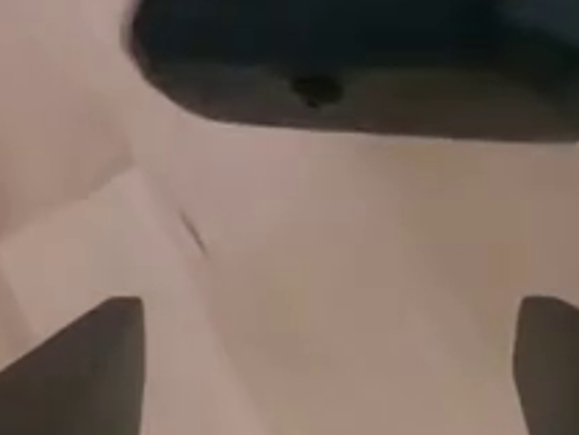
1. What's the range from the camera to pixel (236, 247) (centimetres)? Answer in JSON.
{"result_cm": 20.2}
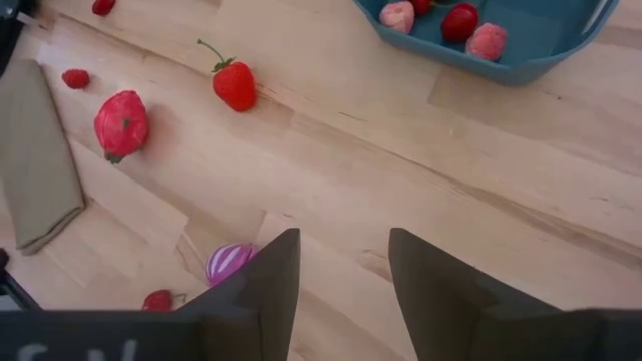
2. What's the range from the camera to pixel (242, 192) (centimetres)? Answer in JSON.
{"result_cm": 30.7}
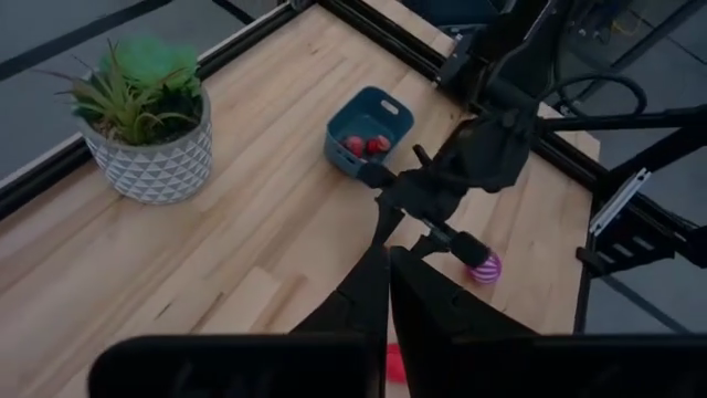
3. What's the range from the camera to pixel (196, 224) (centimetres)? Answer in JSON.
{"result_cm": 46.2}
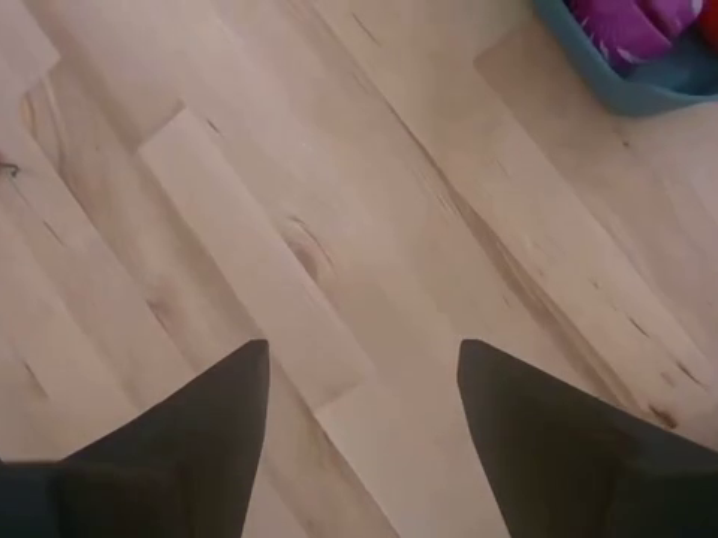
4. What's the range from the camera to pixel (564, 299) (centimetres)? Answer in JSON.
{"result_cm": 25.7}
